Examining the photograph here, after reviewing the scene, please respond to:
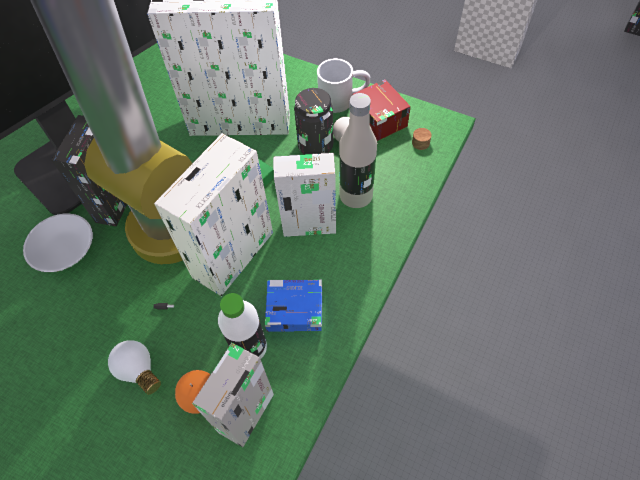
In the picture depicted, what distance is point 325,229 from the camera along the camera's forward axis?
3.060ft

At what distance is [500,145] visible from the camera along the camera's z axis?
2.216m

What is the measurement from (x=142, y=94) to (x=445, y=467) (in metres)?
1.374

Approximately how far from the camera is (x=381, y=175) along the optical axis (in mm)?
1008

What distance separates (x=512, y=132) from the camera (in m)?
2.250

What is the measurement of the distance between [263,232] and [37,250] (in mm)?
391

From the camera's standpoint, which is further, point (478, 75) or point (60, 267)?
point (478, 75)

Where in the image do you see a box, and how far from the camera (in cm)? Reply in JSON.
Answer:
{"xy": [218, 213], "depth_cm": 75.5}

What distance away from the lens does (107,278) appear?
3.002ft

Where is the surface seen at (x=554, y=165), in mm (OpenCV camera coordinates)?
(925, -294, 2155)

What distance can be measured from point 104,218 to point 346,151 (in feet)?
1.440

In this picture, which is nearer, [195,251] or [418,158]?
[195,251]

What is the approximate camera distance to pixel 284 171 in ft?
2.649

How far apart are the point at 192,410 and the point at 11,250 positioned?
460mm

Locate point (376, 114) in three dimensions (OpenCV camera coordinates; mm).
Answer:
(105, -232, 1012)

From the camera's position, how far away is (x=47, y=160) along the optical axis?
1039 mm

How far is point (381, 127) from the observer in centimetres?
102.2

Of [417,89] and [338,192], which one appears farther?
[417,89]
